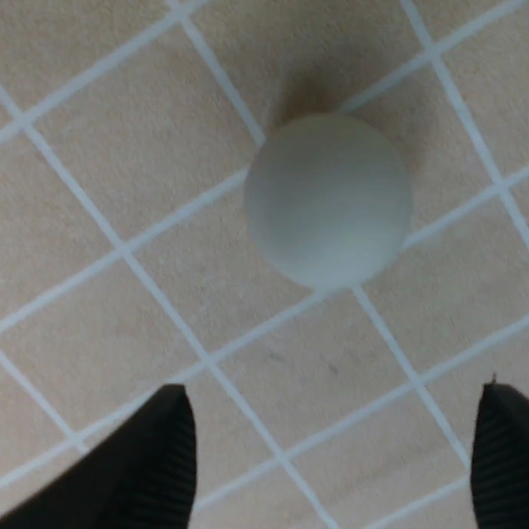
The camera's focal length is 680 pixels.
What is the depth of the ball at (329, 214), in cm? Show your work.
Real size: about 3.9 cm
Opposite edges: (317, 115), (339, 288)
Size in pixels = sqrt((339 - 317)^2 + (288 - 115)^2) = 174 px
Depth = focal length * real size / size in pixels = 680 * 3.9 / 174 = 15.2 cm
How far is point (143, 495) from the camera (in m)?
0.088
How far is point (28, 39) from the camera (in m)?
0.164
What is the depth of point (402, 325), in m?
0.197
